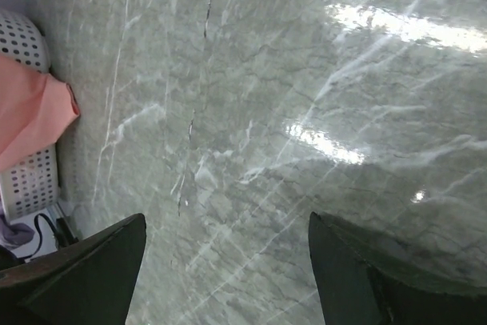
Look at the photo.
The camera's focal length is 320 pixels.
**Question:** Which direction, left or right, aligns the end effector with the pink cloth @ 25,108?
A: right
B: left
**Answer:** B

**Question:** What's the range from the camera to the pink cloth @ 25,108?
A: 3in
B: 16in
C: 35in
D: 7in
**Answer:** B

